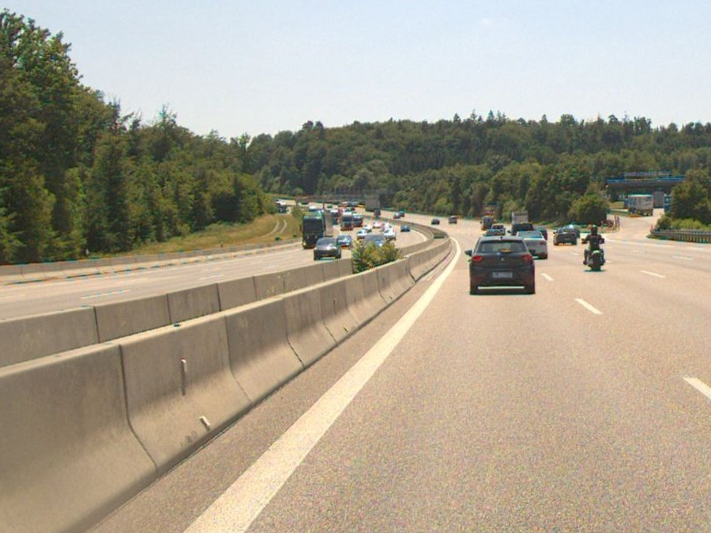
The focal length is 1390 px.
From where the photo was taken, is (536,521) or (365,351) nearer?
(536,521)

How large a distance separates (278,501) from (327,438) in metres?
2.79

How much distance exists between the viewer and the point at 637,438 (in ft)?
36.1

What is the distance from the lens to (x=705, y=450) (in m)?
10.3

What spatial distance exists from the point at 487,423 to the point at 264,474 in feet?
9.91

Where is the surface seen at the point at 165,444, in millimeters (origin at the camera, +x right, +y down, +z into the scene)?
(-1245, 1117, 9472)

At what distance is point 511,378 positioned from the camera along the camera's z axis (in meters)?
16.1

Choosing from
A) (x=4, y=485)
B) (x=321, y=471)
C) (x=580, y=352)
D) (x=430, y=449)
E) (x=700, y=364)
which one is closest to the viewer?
(x=4, y=485)

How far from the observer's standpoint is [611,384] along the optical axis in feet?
49.6

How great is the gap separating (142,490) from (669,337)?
580 inches

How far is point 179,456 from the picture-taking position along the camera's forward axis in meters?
9.60

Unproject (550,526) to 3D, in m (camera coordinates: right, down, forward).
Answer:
(1.09, 1.39, 7.74)

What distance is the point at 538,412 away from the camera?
1286 centimetres

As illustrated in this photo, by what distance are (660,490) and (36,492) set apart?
12.6 ft

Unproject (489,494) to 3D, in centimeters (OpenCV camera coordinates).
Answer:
(84, 136, 867)

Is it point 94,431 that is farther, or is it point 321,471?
point 321,471

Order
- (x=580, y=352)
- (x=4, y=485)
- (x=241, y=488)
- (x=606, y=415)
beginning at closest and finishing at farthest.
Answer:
(x=4, y=485)
(x=241, y=488)
(x=606, y=415)
(x=580, y=352)

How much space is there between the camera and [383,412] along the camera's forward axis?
13.0 metres

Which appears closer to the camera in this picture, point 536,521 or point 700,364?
point 536,521

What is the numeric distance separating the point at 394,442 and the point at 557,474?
1866 millimetres

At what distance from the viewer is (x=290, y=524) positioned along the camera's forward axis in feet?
26.4

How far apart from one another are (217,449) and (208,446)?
0.21m

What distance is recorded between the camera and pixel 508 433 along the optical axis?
37.5 feet
